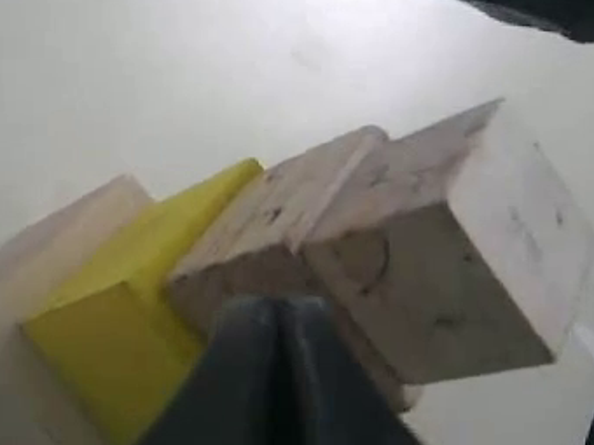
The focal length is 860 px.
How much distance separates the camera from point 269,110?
1.486 ft

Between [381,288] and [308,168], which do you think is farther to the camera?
[308,168]

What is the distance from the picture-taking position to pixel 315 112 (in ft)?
1.564

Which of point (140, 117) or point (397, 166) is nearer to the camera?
point (397, 166)

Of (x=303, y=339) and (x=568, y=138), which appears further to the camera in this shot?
(x=568, y=138)

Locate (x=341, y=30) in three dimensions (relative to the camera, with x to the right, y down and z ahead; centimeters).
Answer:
(2.7, -11.6, 51.0)

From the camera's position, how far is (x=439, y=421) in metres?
0.482

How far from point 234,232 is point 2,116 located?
7.04 inches

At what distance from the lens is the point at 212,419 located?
0.281 feet

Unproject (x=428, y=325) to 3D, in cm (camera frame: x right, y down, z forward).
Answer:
(2.7, 2.1, 17.8)

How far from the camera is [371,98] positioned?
20.19 inches

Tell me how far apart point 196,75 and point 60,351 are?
0.207 m

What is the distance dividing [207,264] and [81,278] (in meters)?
0.062

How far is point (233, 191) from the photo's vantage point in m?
0.245

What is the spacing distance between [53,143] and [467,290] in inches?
9.50

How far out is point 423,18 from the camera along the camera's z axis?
57.2cm

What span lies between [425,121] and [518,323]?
38.8 centimetres

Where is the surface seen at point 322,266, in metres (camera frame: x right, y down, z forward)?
(0.005, 0.009, 0.183)

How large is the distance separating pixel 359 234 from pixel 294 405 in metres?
0.081

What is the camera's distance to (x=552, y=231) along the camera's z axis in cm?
17.9

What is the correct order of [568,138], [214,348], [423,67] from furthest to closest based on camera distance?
[568,138] → [423,67] → [214,348]

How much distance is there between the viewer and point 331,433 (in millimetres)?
84

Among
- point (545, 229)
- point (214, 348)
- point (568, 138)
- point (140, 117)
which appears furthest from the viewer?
point (568, 138)
